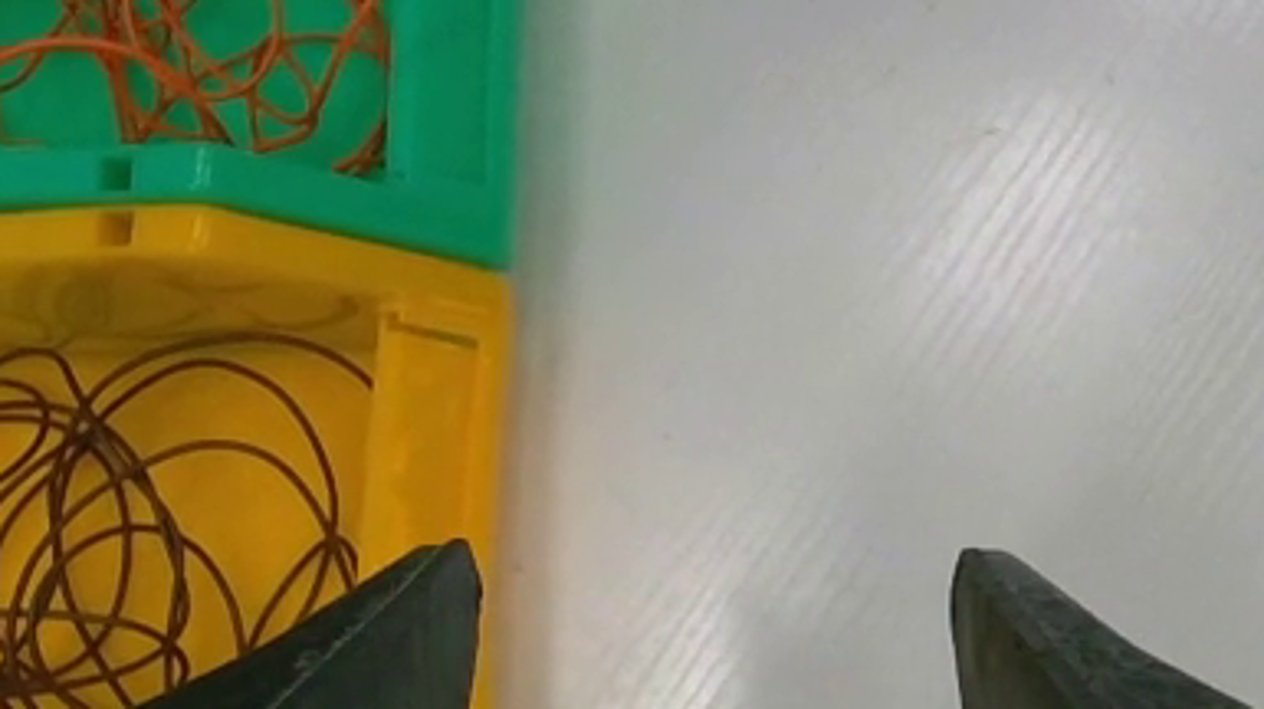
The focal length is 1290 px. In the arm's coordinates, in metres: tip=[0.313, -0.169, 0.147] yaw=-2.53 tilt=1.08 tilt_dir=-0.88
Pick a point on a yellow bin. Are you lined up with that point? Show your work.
Yellow bin: at (431, 398)
Where the gripper would land, going straight down: (820, 619)
Gap right in the picture ≈ -0.073 m
Gap up in the picture ≈ 0.042 m
Picture right, in the arm's axes = (cos(yaw), sin(yaw)) = (cos(-2.53), sin(-2.53)) = (-0.819, -0.574)
Picture up, in the arm's axes = (-sin(yaw), cos(yaw)) = (0.574, -0.819)
Move = gap right * picture right + gap up * picture up = -0.073 * (-0.819, -0.574) + 0.042 * (0.574, -0.819) = (0.084, 0.008) m
Target = tip + move = (0.313, -0.169) + (0.084, 0.008) = (0.397, -0.161) m
Distance to move = sqrt(0.084^2 + 0.008^2) = 0.084 m
Lined up (within 0.02 m)? 0.084 >= 0.02, so no
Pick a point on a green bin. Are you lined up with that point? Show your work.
Green bin: at (441, 201)
Where the gripper would land, going straight down: (820, 619)
Gap right in the picture ≈ -0.070 m
Gap up in the picture ≈ 0.081 m
Picture right, in the arm's axes = (cos(yaw), sin(yaw)) = (cos(-2.53), sin(-2.53)) = (-0.819, -0.574)
Picture up, in the arm's axes = (-sin(yaw), cos(yaw)) = (0.574, -0.819)
Move = gap right * picture right + gap up * picture up = -0.070 * (-0.819, -0.574) + 0.081 * (0.574, -0.819) = (0.104, -0.026) m
Target = tip + move = (0.313, -0.169) + (0.104, -0.026) = (0.417, -0.195) m
Distance to move = sqrt(0.104^2 + (-0.026)^2) = 0.107 m
Lined up (within 0.02 m)? 0.107 >= 0.02, so no
